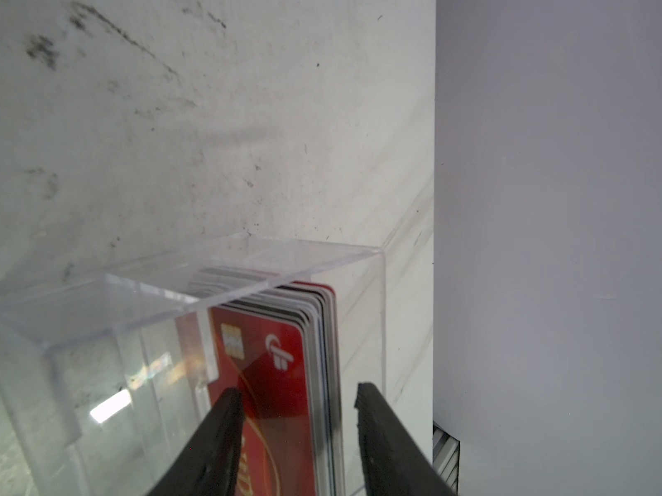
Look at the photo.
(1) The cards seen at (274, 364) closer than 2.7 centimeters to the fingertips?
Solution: yes
